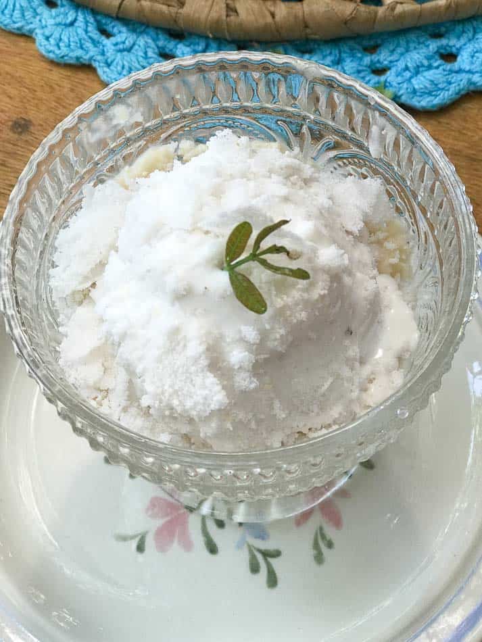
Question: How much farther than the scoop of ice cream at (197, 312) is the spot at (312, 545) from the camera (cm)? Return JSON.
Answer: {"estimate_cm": 4.7}

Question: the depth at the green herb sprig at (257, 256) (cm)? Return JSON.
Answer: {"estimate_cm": 23.6}

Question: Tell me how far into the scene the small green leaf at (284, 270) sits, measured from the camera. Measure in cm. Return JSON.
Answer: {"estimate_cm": 23.4}

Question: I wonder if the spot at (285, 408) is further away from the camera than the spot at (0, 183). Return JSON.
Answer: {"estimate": false}

